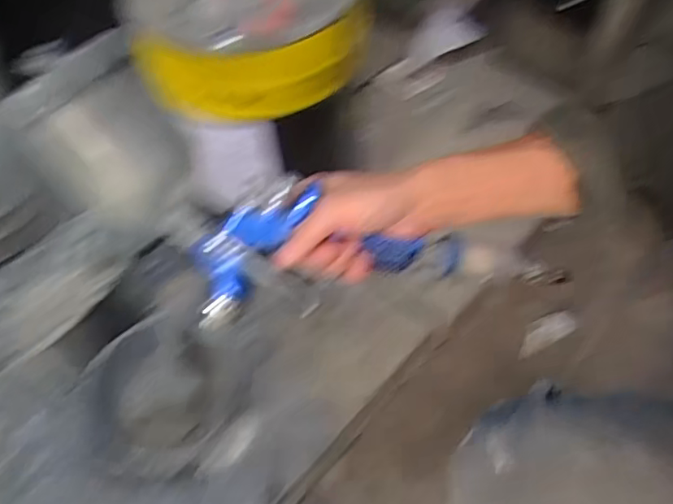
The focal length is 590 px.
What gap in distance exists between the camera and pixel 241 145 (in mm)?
664

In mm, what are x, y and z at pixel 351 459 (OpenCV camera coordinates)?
(18, 253, 713)

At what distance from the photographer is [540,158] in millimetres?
444

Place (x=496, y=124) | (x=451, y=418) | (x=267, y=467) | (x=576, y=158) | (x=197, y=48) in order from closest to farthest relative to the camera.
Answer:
(x=576, y=158) < (x=197, y=48) < (x=267, y=467) < (x=451, y=418) < (x=496, y=124)

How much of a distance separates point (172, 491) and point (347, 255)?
0.375 m

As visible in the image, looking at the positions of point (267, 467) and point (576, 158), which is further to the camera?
point (267, 467)

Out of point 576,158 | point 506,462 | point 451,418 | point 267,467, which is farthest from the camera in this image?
point 451,418

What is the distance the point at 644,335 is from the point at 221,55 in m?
0.629

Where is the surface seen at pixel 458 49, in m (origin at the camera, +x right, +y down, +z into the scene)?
(0.212, -0.351, 1.013)

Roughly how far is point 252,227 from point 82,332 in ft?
1.176

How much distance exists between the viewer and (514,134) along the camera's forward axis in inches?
37.97

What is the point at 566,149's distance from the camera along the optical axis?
442 millimetres

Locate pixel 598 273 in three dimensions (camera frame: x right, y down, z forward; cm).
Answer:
(37.2, 3.1, 83.1)

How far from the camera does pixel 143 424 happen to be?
2.148 feet

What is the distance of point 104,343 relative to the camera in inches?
28.25

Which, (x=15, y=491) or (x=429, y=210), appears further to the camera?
(x=15, y=491)

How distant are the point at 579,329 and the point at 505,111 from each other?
0.381 meters

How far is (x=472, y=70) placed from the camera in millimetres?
999

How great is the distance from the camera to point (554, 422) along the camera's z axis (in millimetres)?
341

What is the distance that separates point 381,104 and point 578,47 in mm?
323

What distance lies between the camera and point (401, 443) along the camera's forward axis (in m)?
0.731

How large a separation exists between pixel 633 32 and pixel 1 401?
0.868 meters

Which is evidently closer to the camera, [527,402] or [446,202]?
[527,402]
